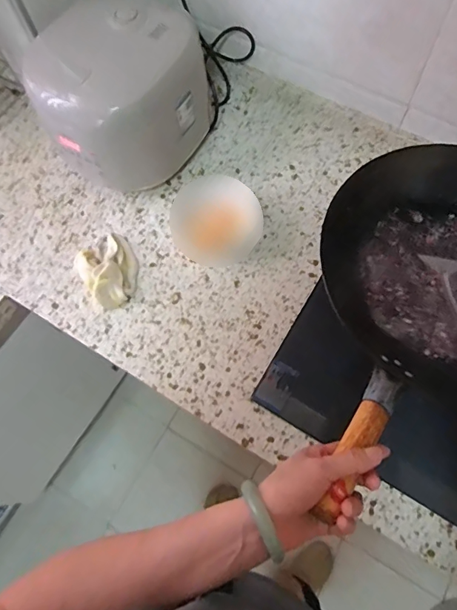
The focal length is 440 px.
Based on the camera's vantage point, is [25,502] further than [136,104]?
Yes

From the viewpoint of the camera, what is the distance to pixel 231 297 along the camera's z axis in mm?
697

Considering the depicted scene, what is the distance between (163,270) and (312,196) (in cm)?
29.0

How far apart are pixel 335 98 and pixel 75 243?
1.743ft

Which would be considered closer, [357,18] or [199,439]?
[357,18]

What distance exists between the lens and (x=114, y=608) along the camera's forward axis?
1.185 feet

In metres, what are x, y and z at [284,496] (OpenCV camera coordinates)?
(0.048, 0.158, 0.377)

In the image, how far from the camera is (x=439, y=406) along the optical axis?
0.78m

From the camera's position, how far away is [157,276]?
719 mm

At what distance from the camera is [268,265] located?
0.71 m

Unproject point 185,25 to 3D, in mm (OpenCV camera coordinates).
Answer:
(-65, -424, 631)

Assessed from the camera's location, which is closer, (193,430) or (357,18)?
(357,18)

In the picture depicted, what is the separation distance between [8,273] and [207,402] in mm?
392

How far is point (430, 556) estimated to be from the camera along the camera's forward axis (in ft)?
1.84

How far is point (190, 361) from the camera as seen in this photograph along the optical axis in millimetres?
667

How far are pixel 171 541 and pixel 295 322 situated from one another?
36.3cm

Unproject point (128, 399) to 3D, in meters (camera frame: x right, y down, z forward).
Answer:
(-0.297, 0.278, 1.373)

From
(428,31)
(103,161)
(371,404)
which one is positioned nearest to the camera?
(371,404)

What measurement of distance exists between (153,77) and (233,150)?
224 mm

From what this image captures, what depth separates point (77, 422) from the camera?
1338mm

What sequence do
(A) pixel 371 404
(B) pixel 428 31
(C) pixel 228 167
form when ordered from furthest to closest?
(C) pixel 228 167 > (B) pixel 428 31 > (A) pixel 371 404

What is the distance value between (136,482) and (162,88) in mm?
1131

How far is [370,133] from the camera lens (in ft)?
2.54
